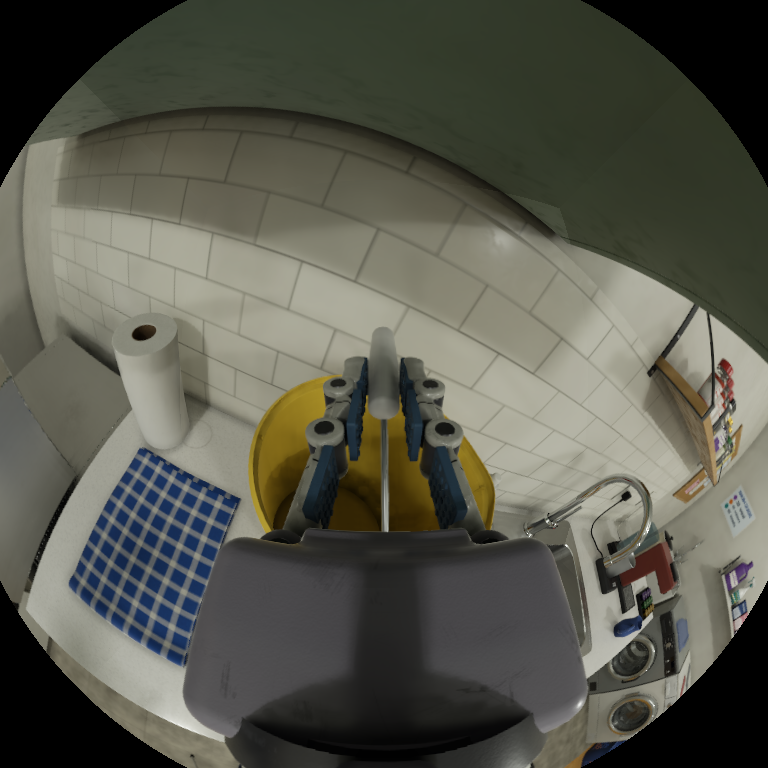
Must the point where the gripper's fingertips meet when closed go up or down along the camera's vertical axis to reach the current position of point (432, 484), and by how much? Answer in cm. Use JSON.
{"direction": "down", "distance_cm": 3.5}

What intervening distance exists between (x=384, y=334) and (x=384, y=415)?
73mm

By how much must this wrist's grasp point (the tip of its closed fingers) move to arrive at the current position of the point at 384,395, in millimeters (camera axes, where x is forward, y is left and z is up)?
(0, 0, -3)

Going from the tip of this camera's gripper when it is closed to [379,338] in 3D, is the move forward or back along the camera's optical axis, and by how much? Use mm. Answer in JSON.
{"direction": "forward", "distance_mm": 46}

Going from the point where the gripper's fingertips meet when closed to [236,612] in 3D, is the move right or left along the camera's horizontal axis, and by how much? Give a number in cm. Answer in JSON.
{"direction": "left", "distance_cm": 2.7}

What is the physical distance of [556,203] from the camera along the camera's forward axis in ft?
0.473

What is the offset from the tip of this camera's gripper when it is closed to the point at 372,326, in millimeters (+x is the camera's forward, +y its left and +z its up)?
(206, 16, 81)

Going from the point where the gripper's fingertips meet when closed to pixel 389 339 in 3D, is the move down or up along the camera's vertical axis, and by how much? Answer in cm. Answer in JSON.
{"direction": "up", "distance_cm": 3.6}

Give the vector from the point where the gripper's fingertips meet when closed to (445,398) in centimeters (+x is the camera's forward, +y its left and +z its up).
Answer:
(27.1, -9.9, -2.0)

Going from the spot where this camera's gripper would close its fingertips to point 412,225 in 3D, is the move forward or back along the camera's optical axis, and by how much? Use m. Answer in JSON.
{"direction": "forward", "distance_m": 0.120}

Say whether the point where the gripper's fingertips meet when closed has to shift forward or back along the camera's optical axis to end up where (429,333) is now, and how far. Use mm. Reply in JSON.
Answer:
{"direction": "forward", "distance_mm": 205}

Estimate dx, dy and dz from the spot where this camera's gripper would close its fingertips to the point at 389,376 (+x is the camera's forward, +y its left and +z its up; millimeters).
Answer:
(13, -3, 8)

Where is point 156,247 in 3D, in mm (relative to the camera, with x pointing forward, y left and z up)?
(271, 379, 227)

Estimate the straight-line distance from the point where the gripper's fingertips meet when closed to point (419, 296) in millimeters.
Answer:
213

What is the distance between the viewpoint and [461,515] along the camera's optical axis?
0.068 meters

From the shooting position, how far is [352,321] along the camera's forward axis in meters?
0.344

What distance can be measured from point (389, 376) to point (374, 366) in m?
0.014

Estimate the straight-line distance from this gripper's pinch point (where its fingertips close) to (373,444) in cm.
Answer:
29.8

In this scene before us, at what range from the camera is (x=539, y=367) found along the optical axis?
358 mm
